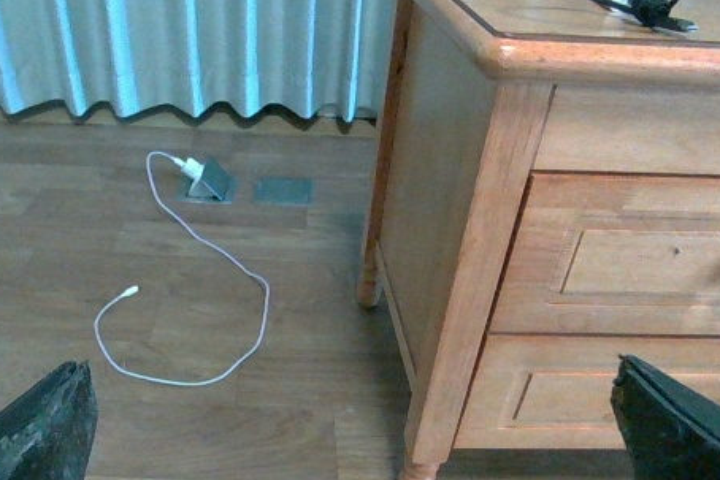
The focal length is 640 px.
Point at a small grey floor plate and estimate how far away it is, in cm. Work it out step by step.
Pixel: (270, 189)
Opposite edges: (254, 191), (311, 191)
Size in the image = 311 - 254 = 57 px
Real size ~ 11.9 cm
Distance from the camera = focal length * real size / size in the image = 640 * 11.9 / 57 = 133.6 cm
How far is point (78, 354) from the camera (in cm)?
90.1
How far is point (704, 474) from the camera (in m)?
0.08
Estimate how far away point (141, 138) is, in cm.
154.6
